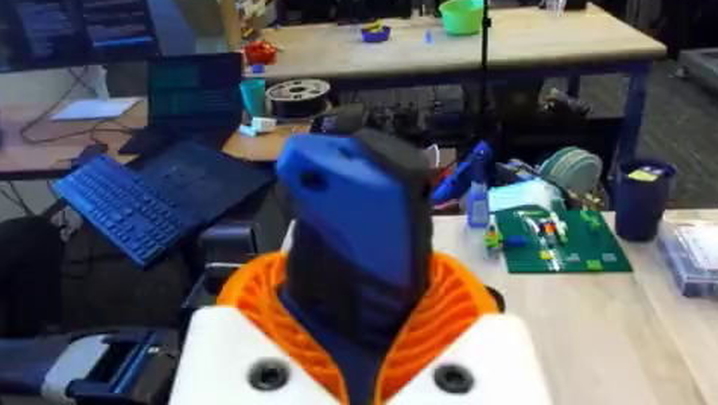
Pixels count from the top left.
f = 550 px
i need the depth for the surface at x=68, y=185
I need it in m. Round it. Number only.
1.1

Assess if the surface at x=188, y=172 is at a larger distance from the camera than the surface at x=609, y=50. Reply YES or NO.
NO

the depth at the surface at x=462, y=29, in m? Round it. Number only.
2.4

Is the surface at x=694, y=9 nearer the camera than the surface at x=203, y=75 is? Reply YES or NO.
NO

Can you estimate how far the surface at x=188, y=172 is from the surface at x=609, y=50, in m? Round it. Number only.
1.7

